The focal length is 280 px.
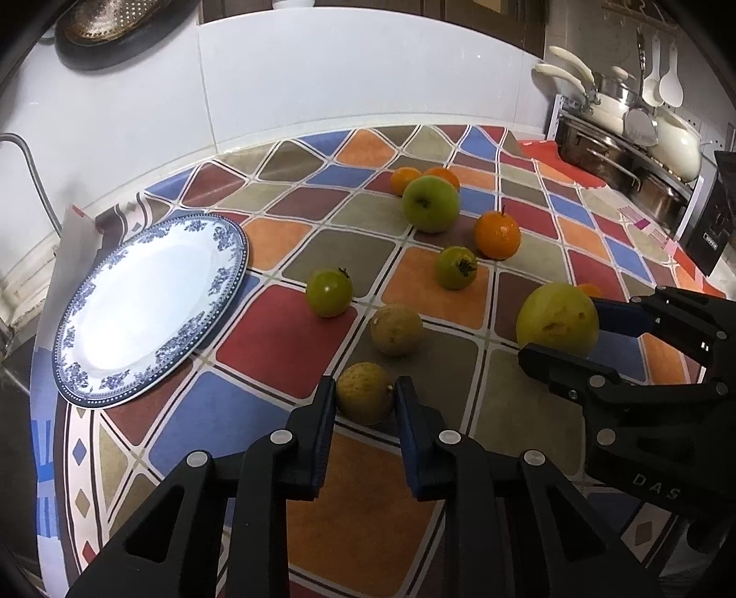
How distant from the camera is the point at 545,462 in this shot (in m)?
0.059

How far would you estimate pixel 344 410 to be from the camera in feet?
0.363

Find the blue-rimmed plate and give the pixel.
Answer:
[78, 368]

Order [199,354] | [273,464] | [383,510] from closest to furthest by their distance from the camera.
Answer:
[273,464]
[383,510]
[199,354]

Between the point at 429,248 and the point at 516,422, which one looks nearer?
the point at 516,422

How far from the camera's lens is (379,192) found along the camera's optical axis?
0.287m

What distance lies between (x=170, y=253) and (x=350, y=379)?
0.227m

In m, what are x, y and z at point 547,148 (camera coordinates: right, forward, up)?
(0.430, 0.477, 0.385)

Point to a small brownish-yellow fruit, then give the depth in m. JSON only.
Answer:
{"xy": [366, 391], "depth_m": 0.107}

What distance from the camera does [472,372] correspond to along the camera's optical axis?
14.6 centimetres

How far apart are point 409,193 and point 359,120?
244mm

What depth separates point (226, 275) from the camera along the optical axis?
187 millimetres

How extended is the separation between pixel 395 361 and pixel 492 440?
68mm

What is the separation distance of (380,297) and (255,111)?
1.049ft

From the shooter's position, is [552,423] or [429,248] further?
[429,248]

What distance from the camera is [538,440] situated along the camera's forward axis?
11.6 centimetres

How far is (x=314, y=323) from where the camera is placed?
17.0 cm

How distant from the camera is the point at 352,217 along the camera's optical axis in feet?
0.824

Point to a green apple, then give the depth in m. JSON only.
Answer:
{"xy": [430, 205], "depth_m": 0.207}

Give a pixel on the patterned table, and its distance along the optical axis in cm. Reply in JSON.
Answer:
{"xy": [276, 341], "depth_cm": 16.1}

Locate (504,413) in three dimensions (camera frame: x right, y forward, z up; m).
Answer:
(0.074, 0.129, -0.053)
